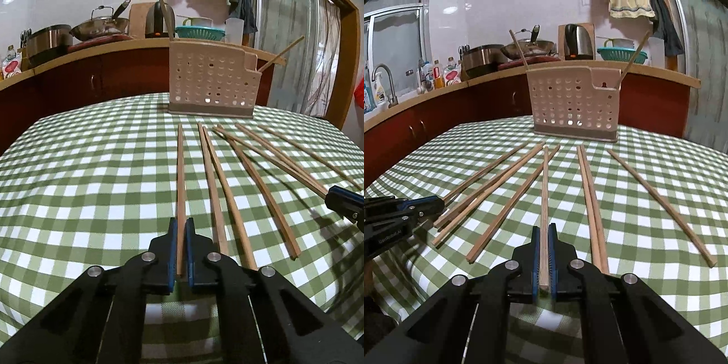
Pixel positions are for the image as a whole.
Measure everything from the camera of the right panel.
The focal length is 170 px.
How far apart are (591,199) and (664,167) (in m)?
0.16

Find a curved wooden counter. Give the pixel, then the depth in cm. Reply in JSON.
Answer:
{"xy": [474, 81], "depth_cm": 77.7}

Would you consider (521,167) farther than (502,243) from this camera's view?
Yes

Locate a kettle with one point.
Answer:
[576,42]

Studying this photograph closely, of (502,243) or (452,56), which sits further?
(452,56)

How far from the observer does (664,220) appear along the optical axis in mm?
149

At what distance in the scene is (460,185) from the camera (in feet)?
0.74

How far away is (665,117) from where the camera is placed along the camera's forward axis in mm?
514

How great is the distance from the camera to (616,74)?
26.9 centimetres

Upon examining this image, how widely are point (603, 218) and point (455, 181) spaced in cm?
22.1

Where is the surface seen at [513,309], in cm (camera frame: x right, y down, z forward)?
(-2.3, 9.1, 9.8)

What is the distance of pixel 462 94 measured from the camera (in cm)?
80.6

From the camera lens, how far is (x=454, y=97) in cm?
76.2

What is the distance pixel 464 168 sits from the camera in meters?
0.28

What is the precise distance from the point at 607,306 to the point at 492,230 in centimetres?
13.2

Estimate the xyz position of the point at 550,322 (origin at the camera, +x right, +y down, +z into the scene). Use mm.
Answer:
(4, 95, 88)

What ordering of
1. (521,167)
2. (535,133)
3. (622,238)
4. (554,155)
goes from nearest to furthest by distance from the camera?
1. (622,238)
2. (521,167)
3. (554,155)
4. (535,133)

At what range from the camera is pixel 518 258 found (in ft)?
0.27

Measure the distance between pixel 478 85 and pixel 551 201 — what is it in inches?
35.47

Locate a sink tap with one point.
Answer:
(392, 92)
